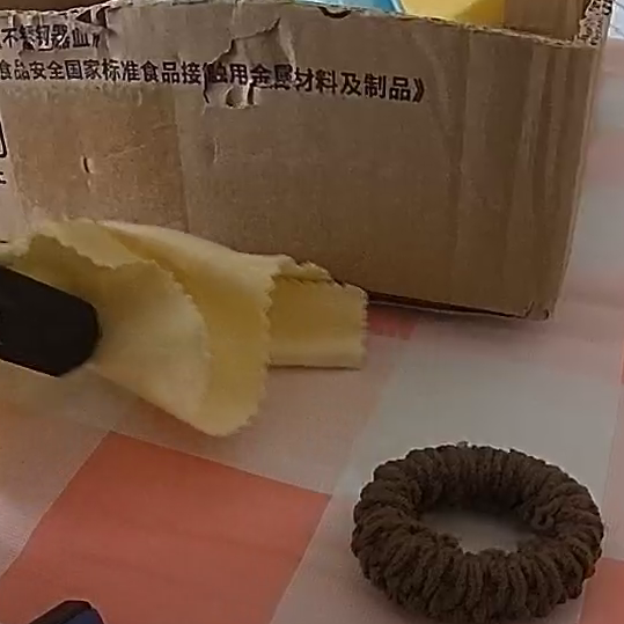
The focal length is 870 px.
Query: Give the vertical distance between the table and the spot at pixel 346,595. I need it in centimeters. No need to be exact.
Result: It's 0 centimeters up.
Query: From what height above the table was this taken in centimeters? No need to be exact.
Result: It's 13 centimeters up.
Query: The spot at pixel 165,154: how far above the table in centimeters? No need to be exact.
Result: It's 4 centimeters up.
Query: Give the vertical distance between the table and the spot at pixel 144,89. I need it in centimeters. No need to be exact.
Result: Its height is 6 centimeters.
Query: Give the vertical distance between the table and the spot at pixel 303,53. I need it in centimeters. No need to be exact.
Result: It's 7 centimeters up.
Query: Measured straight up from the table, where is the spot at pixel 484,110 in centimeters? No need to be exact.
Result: Its height is 6 centimeters.
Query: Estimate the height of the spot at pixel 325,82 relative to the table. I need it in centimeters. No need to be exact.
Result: It's 6 centimeters up.
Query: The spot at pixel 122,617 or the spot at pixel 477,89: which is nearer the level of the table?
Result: The spot at pixel 122,617 is lower.
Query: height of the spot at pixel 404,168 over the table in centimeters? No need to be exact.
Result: It's 4 centimeters up.
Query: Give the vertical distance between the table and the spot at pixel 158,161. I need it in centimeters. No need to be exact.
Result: Its height is 4 centimeters.
